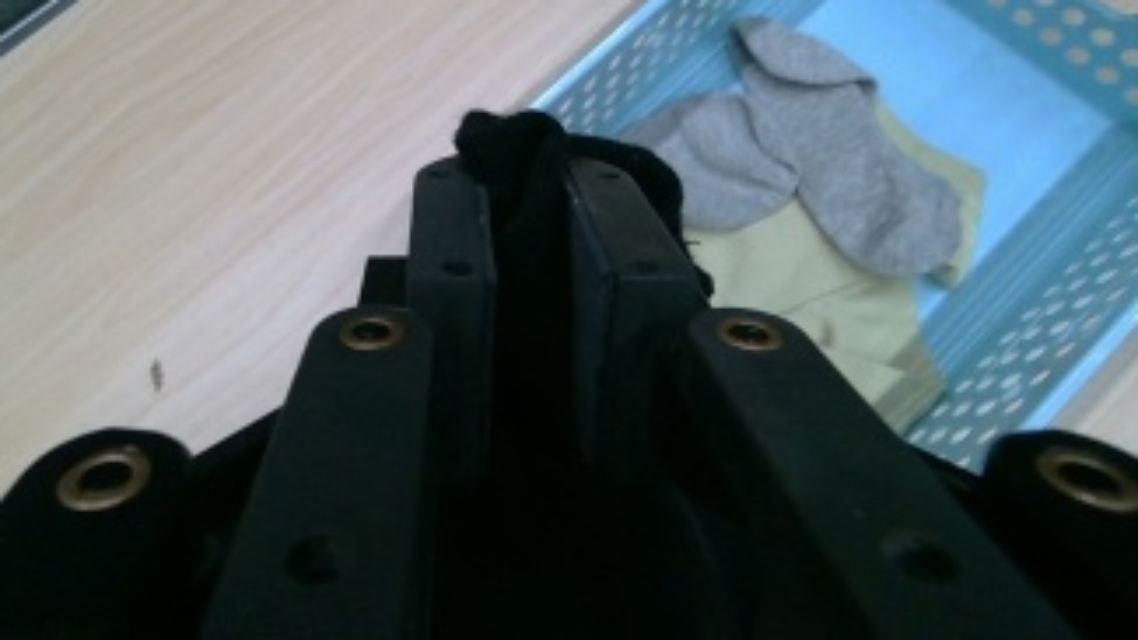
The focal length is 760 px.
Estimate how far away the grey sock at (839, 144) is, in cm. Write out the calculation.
Actual span ≈ 14.7 cm
Edges: (747, 17), (930, 269)
Span in pixels = √((930 − 747)² + (269 − 17)²) = 311 px
Depth = focal length × actual span ÷ span in pixels = 760 × 14.7 ÷ 311 = 35.9 cm
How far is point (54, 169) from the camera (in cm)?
41.8
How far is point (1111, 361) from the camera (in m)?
0.34
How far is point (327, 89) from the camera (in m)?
0.42
